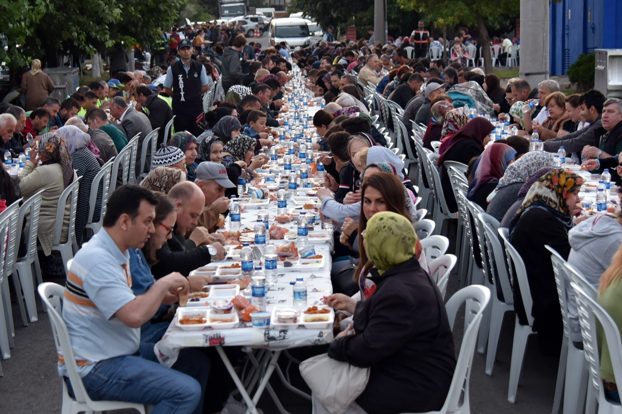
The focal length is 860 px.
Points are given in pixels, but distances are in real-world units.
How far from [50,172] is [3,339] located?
1930 mm

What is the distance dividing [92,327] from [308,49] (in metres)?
29.3

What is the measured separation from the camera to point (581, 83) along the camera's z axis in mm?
20340

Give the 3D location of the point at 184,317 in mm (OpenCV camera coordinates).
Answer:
(-614, 538, 4197)

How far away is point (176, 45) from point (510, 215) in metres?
23.5

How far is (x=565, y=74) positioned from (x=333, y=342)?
26483 mm

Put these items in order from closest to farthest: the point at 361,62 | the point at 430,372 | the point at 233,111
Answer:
the point at 430,372, the point at 233,111, the point at 361,62

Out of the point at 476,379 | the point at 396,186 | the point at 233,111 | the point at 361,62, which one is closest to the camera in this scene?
the point at 396,186

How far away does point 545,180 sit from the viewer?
5217mm

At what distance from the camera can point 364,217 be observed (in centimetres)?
491

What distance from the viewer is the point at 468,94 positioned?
12254mm

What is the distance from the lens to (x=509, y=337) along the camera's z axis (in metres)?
6.34

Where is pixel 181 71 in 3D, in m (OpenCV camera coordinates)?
(-1.90, -1.98, 12.65)

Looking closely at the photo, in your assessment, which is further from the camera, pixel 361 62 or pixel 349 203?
pixel 361 62

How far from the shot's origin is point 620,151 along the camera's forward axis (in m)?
8.51

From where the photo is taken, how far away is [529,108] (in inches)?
440

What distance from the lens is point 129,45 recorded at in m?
21.9

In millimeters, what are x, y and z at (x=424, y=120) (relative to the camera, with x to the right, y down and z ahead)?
(1499, -1140, 11412)

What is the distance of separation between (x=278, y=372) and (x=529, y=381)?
163cm

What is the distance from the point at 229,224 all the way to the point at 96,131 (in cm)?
394

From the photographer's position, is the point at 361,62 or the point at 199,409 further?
the point at 361,62

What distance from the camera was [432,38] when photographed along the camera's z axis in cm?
3902
